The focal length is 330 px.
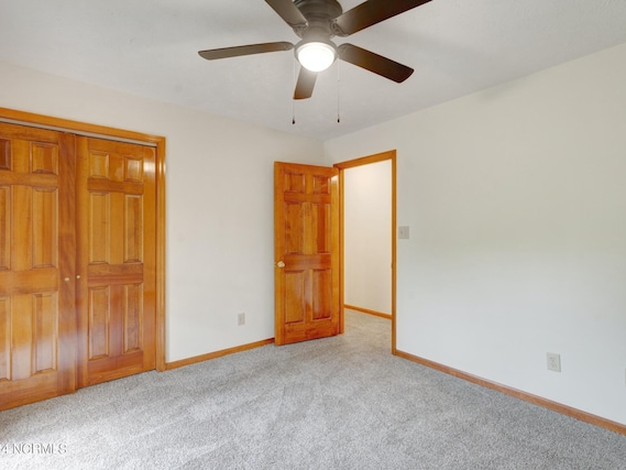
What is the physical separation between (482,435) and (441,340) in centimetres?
104

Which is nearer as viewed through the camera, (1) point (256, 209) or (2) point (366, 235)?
(1) point (256, 209)

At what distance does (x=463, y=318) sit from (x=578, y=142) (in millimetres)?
1606

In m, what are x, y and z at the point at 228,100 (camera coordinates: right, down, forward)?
(-0.77, -1.22, 3.00)

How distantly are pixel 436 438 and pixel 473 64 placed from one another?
8.29 feet

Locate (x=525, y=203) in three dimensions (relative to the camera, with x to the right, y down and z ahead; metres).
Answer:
(1.65, -0.25, 2.50)

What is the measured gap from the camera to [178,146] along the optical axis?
3147 millimetres

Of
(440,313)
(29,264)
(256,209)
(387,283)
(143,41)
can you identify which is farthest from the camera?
(387,283)

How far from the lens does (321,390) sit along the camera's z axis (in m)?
2.65

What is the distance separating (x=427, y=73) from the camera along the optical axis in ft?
8.06

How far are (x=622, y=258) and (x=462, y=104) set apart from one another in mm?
1671

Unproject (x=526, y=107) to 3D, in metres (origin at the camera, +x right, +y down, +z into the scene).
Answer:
(1.64, -0.98, 2.49)

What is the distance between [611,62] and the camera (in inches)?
82.7

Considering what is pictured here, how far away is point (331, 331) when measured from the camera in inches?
159

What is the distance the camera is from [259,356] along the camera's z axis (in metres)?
3.40

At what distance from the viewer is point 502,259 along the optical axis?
8.65ft

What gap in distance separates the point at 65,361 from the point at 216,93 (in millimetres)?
2488

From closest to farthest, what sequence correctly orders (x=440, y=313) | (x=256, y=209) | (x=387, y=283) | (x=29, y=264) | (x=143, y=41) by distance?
1. (x=143, y=41)
2. (x=29, y=264)
3. (x=440, y=313)
4. (x=256, y=209)
5. (x=387, y=283)

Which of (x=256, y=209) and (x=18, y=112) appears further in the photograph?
(x=256, y=209)

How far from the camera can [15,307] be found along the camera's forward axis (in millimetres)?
2450

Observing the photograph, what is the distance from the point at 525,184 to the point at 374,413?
6.74 feet

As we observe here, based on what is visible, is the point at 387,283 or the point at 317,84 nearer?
the point at 317,84

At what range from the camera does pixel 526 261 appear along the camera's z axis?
2.50 meters
